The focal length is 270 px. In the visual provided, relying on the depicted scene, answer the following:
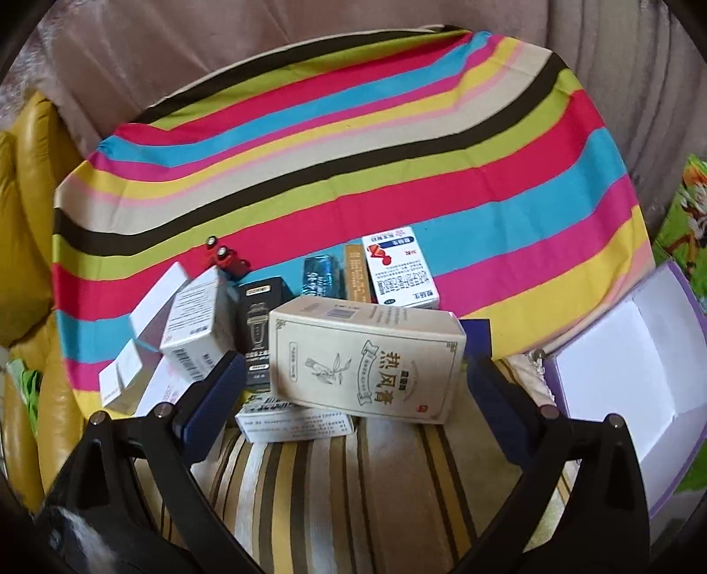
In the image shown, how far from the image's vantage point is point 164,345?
0.429ft

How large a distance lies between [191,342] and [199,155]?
0.472 metres

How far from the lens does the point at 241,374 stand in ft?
0.330

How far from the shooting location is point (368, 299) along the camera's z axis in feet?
0.608

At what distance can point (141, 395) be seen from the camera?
0.175 m

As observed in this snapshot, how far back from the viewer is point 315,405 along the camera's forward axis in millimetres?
127

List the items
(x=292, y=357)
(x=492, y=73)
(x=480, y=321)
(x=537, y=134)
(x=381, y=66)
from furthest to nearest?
(x=381, y=66), (x=492, y=73), (x=537, y=134), (x=480, y=321), (x=292, y=357)

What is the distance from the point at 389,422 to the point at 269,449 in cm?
7.8

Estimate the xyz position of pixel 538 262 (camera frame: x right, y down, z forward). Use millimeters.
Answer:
(171, -12, 218)

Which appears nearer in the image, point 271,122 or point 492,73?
point 492,73

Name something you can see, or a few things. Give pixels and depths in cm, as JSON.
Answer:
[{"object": "black box", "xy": [259, 331], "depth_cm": 17.7}, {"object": "tilted beige carton", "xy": [366, 366], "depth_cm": 12.0}, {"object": "white-blue medicine box", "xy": [397, 269], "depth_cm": 19.1}, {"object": "blue packet", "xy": [320, 273], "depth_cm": 20.7}]

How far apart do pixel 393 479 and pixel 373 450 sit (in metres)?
0.022

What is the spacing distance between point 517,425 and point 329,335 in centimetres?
8.7

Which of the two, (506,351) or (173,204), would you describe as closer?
(506,351)

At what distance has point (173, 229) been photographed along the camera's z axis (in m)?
0.328

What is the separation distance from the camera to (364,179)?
0.312 meters

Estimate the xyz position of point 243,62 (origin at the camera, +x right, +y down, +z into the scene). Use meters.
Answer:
(-0.238, -0.442, 0.397)

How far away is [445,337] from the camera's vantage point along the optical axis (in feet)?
0.371
